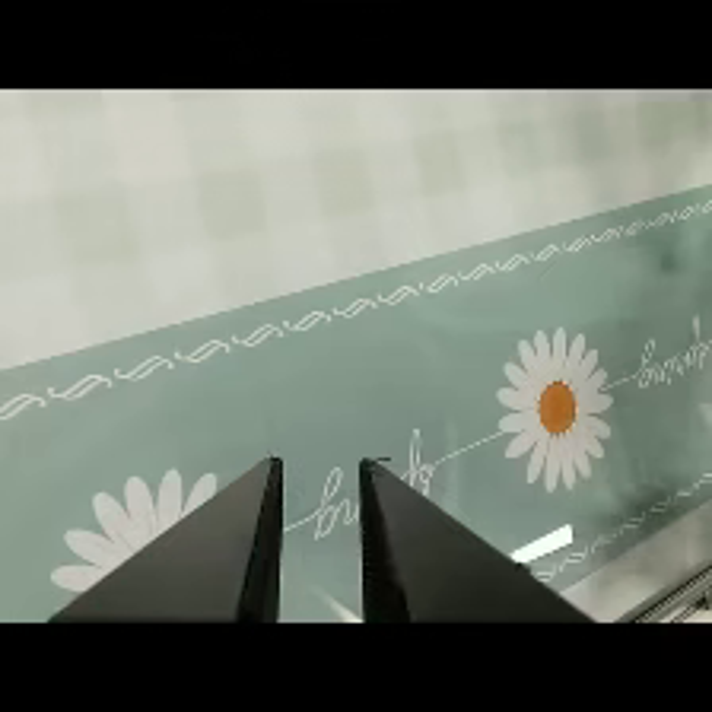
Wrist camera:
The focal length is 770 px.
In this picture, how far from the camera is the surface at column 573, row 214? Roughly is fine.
0.57 metres.
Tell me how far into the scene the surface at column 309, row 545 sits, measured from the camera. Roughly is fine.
0.45 metres.
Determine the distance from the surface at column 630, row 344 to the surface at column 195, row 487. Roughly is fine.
0.37 metres.
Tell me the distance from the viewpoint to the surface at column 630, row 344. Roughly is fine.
0.61 metres.
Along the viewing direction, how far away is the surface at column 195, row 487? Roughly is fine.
0.42 metres.
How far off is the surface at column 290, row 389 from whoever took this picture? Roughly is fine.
0.45 metres.
